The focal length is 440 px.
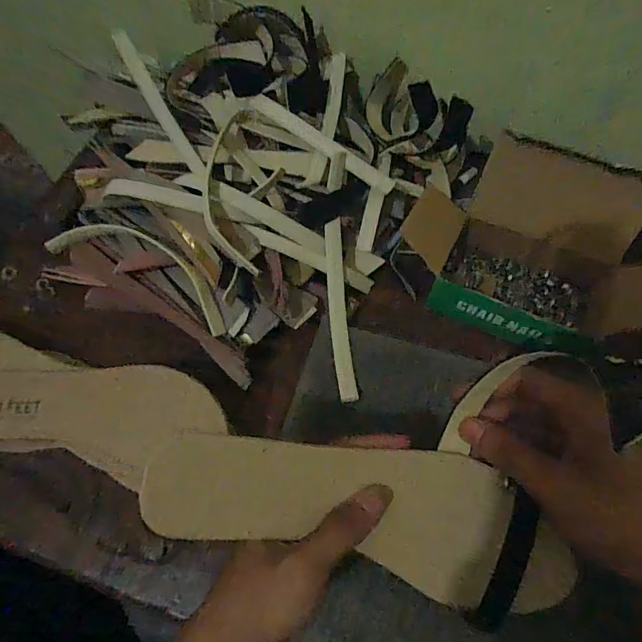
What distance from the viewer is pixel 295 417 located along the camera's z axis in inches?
12.81

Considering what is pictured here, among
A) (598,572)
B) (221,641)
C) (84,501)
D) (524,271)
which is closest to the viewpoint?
(221,641)

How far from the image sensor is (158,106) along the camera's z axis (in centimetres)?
35.8

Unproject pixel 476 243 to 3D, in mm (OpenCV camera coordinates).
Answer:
(132, -65, 376)

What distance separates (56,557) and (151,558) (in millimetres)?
67

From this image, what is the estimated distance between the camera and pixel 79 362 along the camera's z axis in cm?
36.0

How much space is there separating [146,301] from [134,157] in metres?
0.125

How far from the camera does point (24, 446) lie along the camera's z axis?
1.066 feet

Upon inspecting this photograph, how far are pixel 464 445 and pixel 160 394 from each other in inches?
9.24

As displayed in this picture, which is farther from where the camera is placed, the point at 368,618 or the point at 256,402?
the point at 256,402

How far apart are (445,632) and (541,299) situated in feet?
0.812

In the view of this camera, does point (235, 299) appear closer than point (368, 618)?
No

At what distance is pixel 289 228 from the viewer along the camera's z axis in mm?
356

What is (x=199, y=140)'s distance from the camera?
365mm

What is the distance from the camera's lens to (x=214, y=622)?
9.06 inches

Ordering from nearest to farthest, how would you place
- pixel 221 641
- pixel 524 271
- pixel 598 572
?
pixel 221 641, pixel 598 572, pixel 524 271

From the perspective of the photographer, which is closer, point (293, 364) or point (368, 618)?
point (368, 618)

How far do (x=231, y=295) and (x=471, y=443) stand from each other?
0.197 metres

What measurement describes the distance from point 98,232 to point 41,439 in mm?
169

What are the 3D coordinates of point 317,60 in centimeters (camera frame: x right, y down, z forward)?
(-0.3, -22.6, 38.2)

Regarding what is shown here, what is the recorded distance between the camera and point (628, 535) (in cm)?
28.3

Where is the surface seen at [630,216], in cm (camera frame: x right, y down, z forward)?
(22.2, -7.5, 31.8)

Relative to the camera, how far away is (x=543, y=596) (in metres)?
0.246
